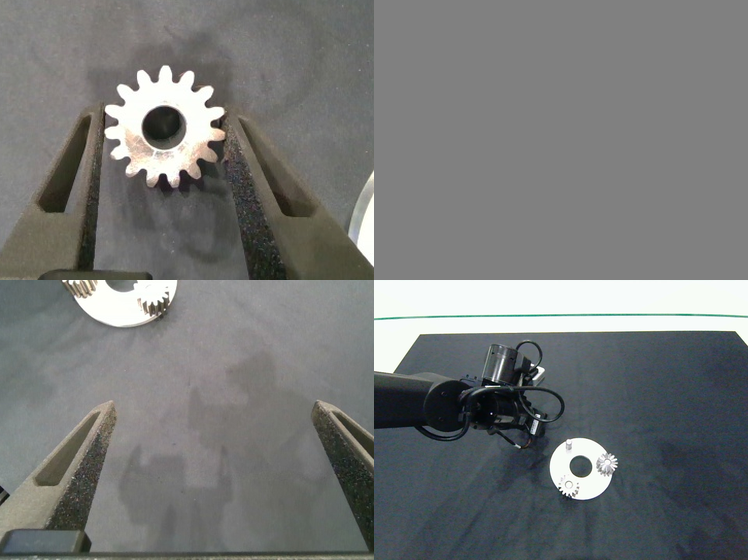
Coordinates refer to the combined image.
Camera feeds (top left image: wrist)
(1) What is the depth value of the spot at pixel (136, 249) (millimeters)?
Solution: approximately 157 millimeters
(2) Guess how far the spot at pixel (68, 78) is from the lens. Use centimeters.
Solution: approximately 13.9 centimeters
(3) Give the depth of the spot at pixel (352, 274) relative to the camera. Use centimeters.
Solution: approximately 7.2 centimeters
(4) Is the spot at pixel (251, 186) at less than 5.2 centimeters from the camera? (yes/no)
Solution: no
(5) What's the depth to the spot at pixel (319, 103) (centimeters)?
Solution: approximately 15.4 centimeters
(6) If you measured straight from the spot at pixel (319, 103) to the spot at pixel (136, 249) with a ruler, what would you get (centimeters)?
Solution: approximately 10.5 centimeters
